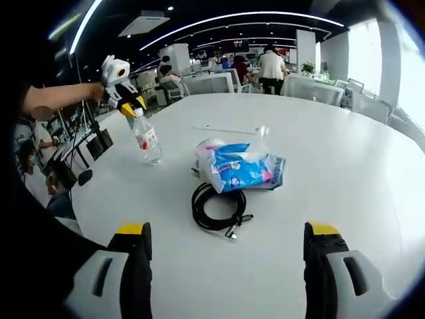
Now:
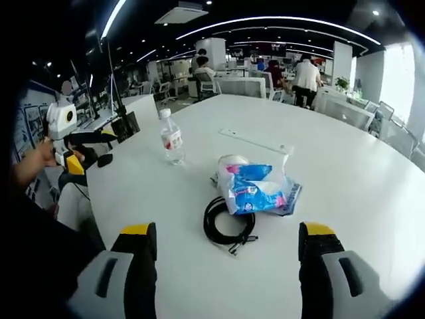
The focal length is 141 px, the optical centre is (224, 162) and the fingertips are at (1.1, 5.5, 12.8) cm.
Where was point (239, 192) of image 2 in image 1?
[223, 169]
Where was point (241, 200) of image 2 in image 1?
[226, 175]
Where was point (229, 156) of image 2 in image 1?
[206, 141]
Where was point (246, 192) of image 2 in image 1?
[230, 168]
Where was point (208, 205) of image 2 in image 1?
[193, 193]
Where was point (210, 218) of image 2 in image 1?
[198, 207]
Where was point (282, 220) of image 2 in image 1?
[273, 193]
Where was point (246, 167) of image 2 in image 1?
[225, 146]
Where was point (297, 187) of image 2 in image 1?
[280, 161]
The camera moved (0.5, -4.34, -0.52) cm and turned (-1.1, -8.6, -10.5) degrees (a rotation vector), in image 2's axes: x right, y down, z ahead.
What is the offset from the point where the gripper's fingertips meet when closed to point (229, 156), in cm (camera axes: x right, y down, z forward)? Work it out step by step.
Match in image 1: (206, 141)
Lens distortion: small
With the camera's turn undone = (206, 141) rotated by (1.1, 8.6, 10.5) degrees = (231, 137)
Parallax in y = 137 − 156 = -19 px
Pixels from centre = 137 − 162 = -25 px
Depth = (focal length × move down − pixels from centre × move ahead) / parallax = (141 × (-4.34) − (-25) × (-0.52)) / (-19) = (-611.94 − 13) / (-19) = -624.94 / (-19) = 32.9 cm
Right of the camera = (x − centre x) × depth / focal length = (229 − 224) × 32.9 / 141 = 1.2 cm
Down from the camera = (y − centre y) × depth / focal length = (156 − 162) × 32.9 / 141 = -1.4 cm
Offset = (right, down, depth) − fingertips = (1.2, -1.4, 32.9) − (1.1, 5.5, 12.8) = (0.1, -6.9, 20.1) cm
Between the fingers? no
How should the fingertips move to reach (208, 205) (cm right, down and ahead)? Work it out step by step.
Match in image 1: (193, 193)
Lens distortion: small
With the camera's turn undone = (193, 193) rotated by (1.1, 8.6, 10.5) degrees = (210, 185)
Parallax in y = 185 − 205 = -20 px
Pixels from centre = 185 − 162 = 23 px
Depth = (focal length × move down − pixels from centre × move ahead) / parallax = (141 × (-4.34) − 23 × (-0.52)) / (-20) = (-611.94 − (-11.96)) / (-20) = -599.98 / (-20) = 30.0 cm
Right of the camera ≈ -3.6 cm
Down from the camera ≈ 9.6 cm
Offset = (right, down, depth) − fingertips = (-3.6, 9.6, 30.0) − (1.1, 5.5, 12.8) = (-4.7, 4.1, 17.2) cm
Between the fingers? no
